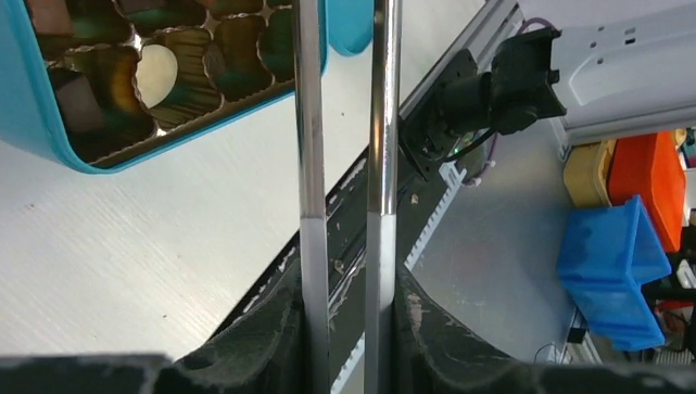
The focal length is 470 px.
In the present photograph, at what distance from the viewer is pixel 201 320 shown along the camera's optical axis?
13.27 inches

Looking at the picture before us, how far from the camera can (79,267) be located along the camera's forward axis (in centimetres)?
28.6

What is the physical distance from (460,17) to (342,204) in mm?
345

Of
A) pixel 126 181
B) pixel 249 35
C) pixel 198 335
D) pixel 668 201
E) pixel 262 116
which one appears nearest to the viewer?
pixel 249 35

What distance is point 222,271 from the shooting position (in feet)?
1.157

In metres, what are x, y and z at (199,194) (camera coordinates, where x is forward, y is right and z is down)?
(0.345, -0.108, -0.002)

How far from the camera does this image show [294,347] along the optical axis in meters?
0.091

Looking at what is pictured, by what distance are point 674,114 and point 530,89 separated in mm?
442

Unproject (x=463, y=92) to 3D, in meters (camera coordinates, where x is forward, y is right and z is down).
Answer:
(0.525, 0.129, -0.117)

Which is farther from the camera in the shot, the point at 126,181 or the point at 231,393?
the point at 126,181

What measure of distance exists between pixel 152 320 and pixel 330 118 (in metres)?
0.233

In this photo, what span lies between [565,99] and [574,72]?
0.102 ft

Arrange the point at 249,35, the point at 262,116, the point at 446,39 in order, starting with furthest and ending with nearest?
1. the point at 446,39
2. the point at 262,116
3. the point at 249,35

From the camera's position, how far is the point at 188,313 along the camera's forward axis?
0.332m

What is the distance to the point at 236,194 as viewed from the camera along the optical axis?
1.201 ft

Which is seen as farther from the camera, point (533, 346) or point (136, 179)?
point (533, 346)

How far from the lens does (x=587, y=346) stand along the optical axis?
0.782m

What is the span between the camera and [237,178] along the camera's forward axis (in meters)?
0.368

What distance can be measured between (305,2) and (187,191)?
259 millimetres

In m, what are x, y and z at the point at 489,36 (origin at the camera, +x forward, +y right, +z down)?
(0.675, 0.204, -0.232)

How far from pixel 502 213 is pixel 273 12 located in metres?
0.476

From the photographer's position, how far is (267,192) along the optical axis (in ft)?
1.270

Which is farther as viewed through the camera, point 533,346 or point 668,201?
point 668,201
